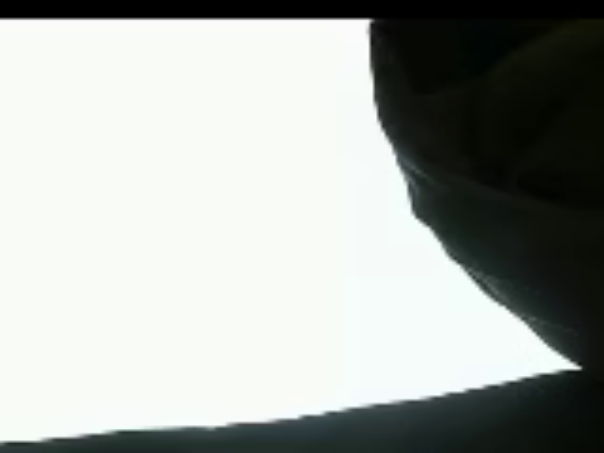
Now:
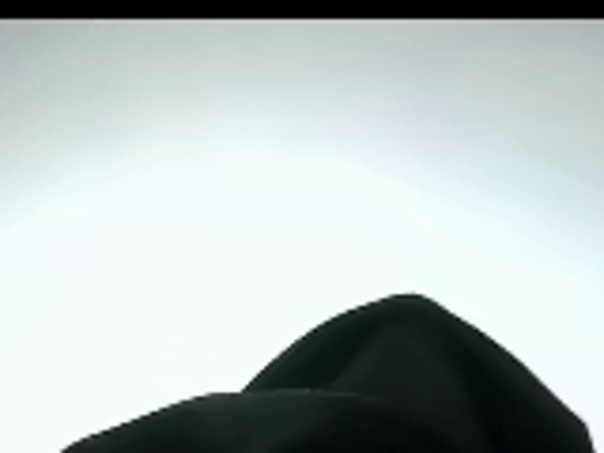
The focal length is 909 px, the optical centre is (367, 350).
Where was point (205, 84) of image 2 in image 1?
out of view
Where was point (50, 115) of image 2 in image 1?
out of view
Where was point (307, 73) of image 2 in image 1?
out of view
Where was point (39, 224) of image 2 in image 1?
out of view
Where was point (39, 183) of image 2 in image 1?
out of view
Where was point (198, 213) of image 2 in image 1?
out of view
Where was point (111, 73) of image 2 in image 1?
out of view
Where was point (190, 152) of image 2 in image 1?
out of view
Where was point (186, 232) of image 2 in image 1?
out of view
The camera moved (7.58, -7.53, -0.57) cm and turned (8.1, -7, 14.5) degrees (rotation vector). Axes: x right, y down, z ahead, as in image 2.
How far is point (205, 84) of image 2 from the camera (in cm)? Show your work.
Match in image 1: out of view, so can't triangulate
Depth by eye ≈ 38.7 cm
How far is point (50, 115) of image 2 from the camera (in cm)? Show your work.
Match in image 1: out of view, so can't triangulate
Depth by eye ≈ 38.7 cm
